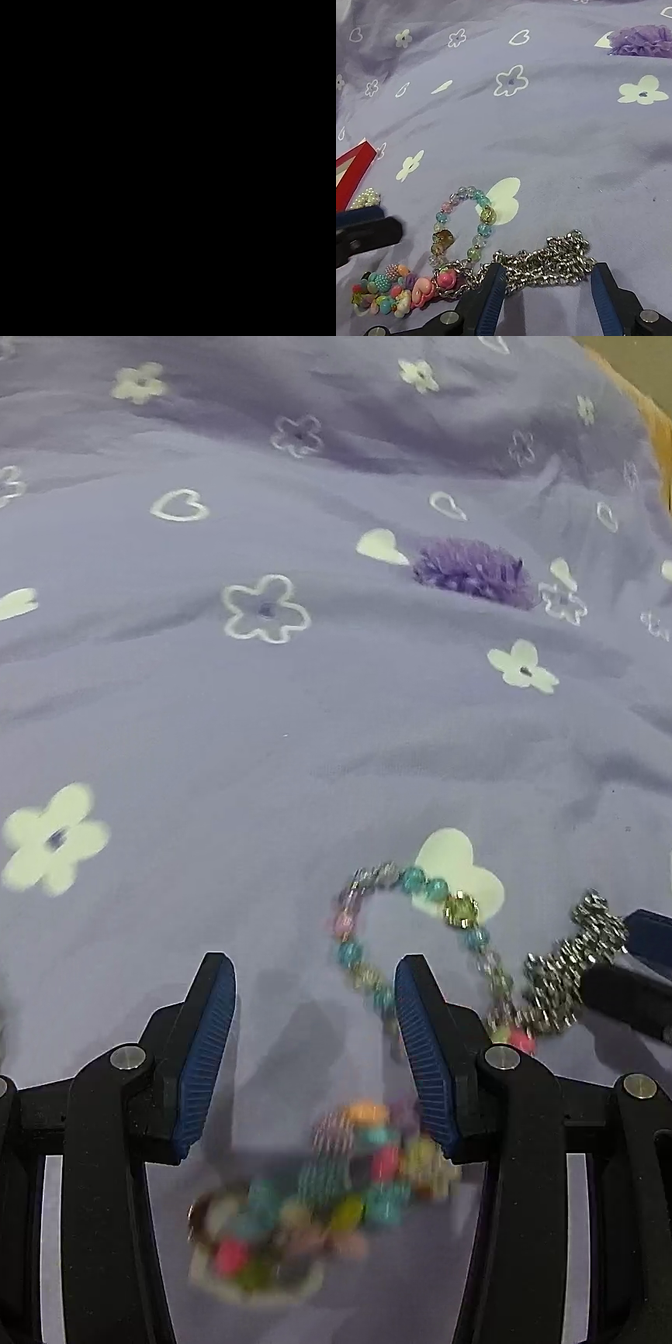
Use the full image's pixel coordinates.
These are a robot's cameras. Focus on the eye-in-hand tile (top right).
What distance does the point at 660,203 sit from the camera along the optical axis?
0.390ft

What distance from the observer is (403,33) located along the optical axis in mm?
481

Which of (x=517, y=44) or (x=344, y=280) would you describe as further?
(x=517, y=44)

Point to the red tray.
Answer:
[343, 172]

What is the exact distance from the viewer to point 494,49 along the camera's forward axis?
0.379 meters

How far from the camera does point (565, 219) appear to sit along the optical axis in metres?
0.143

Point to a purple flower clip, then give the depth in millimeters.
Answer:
[646, 41], 195 millimeters

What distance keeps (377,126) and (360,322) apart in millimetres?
379

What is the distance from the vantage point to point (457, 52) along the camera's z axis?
0.430 metres

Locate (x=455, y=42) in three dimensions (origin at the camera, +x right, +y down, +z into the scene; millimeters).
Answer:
(-102, -246, 450)

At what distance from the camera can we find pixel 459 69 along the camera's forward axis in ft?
1.274

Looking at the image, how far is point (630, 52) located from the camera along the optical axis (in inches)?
8.10

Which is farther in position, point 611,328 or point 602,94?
point 602,94

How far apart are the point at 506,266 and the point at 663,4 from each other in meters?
0.428

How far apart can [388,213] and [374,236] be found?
108 mm

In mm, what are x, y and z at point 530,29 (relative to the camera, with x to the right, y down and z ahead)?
(34, -228, 368)

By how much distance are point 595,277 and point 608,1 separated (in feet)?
1.358

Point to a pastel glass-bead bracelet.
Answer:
(462,222)

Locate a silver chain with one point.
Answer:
(544, 260)

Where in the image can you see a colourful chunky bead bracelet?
[396,290]

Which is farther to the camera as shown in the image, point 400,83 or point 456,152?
point 400,83

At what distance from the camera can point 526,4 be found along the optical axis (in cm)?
39.2
